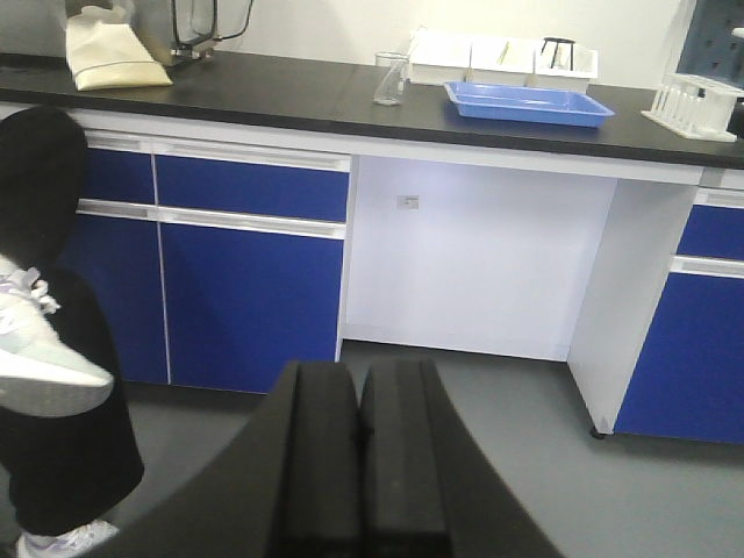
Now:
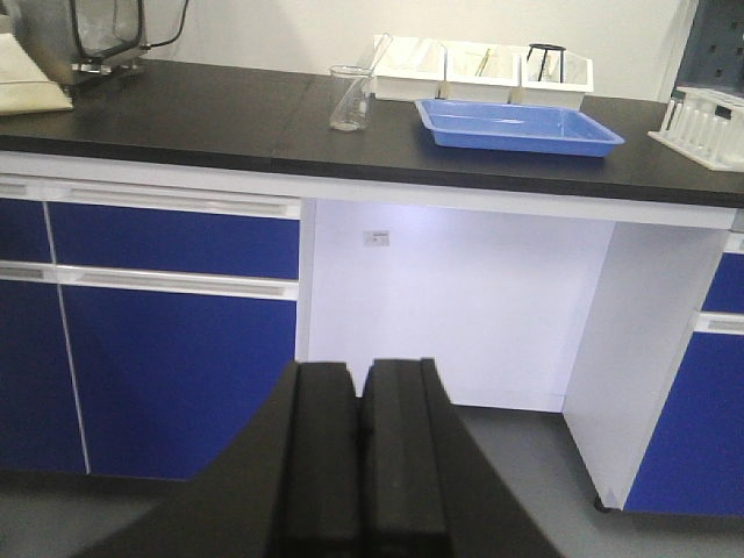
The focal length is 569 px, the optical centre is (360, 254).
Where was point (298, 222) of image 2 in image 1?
[348, 174]
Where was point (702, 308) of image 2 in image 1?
[676, 252]
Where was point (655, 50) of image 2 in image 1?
[657, 44]
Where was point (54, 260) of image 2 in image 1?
[156, 202]
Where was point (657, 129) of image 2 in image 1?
[649, 109]
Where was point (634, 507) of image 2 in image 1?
[621, 428]
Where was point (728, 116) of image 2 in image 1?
[702, 95]
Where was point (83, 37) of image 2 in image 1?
[178, 28]
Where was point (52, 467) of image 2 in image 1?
[141, 377]
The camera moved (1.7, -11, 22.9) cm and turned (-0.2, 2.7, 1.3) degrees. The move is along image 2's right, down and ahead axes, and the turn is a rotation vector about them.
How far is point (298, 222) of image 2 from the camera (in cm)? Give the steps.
Match in image 1: (348, 174)
Lens distortion: small
With the camera's turn undone = (348, 174) rotated by (0.2, -2.7, -1.3) degrees = (319, 172)
Disparity in y = 172 - 222 = -50 px
Pixels from centre = 172 - 254 = -82 px
Depth = (focal length × move down - pixels from centre × move ahead) / disparity = (569 × (-11) - (-82) × 22.9) / (-50) = (-6259 - (-1877.8)) / (-50) = -4381.2 / (-50) = 87.6 cm
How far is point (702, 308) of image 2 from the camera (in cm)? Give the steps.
Match in image 1: (676, 252)
Lens distortion: small
With the camera's turn undone = (676, 252) rotated by (0.2, -2.7, -1.3) degrees = (642, 243)
Disparity in y = 243 - 308 = -65 px
Pixels from centre = 243 - 254 = -11 px
Depth = (focal length × move down - pixels from centre × move ahead) / disparity = (569 × (-11) - (-11) × 22.9) / (-65) = (-6259 - (-251.9)) / (-65) = -6007.1 / (-65) = 92.4 cm
